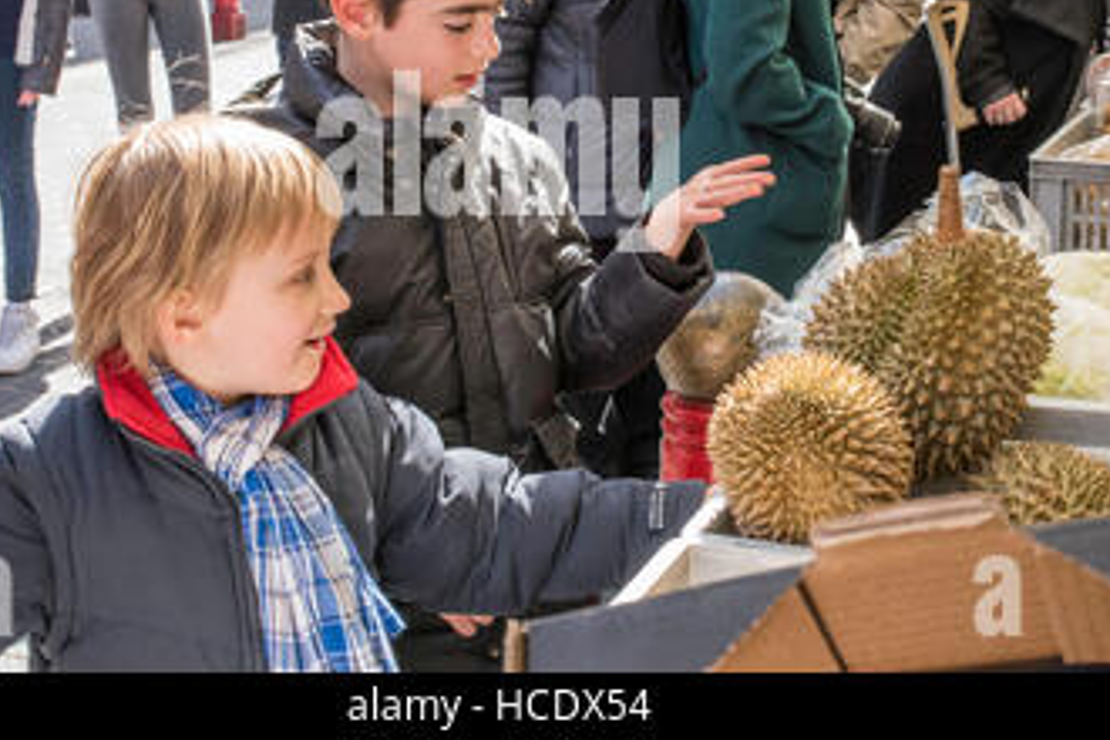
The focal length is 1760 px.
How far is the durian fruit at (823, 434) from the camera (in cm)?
158.6
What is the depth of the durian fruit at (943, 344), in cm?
174.2
